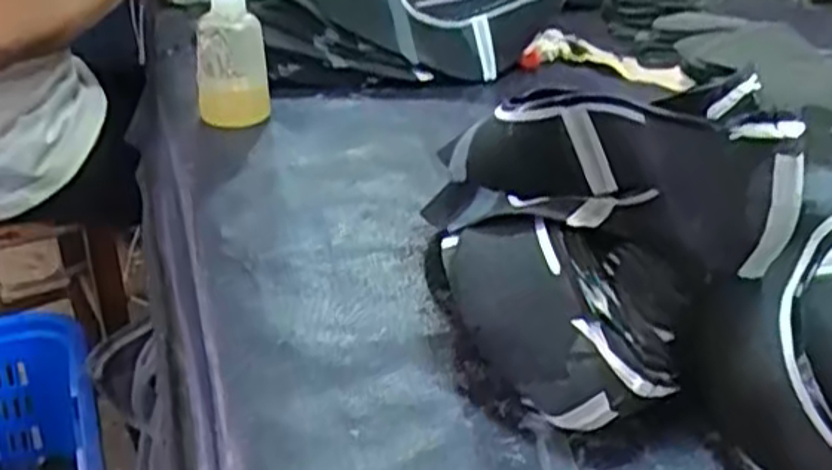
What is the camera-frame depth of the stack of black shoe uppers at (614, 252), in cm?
48.6
